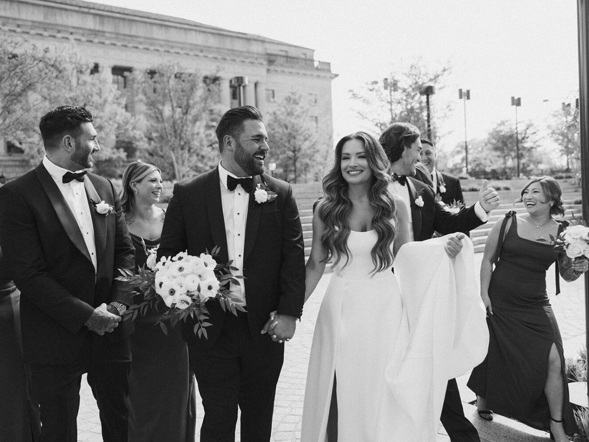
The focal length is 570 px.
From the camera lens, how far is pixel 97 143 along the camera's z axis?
13.5 ft

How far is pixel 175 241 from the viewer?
3.82 metres

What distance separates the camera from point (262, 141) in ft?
12.3

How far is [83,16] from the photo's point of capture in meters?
49.0

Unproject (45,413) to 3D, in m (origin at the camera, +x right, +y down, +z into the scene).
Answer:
(-1.59, 1.23, 3.61)

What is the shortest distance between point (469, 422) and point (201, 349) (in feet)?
7.23

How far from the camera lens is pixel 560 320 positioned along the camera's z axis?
970 cm

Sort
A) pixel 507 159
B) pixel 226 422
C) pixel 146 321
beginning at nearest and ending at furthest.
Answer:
pixel 226 422 < pixel 146 321 < pixel 507 159

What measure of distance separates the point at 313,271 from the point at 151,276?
4.31ft

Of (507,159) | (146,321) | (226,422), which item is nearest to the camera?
(226,422)

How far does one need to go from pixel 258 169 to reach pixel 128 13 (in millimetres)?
60488

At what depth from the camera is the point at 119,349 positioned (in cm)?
403

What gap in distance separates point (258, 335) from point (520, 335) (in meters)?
2.46

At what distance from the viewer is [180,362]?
15.1 feet

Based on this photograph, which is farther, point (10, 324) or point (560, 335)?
point (560, 335)

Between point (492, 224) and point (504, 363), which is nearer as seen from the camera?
point (504, 363)

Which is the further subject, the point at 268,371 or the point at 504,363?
the point at 504,363

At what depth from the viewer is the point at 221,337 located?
3735 mm

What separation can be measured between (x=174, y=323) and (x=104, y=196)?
4.59ft

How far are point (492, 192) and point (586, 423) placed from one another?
202cm

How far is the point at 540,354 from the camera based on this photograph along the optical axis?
4776 mm

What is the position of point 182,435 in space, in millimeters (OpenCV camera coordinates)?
(-899, 1717, 4538)

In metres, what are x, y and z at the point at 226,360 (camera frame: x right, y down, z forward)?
(-0.45, 0.91, 3.71)
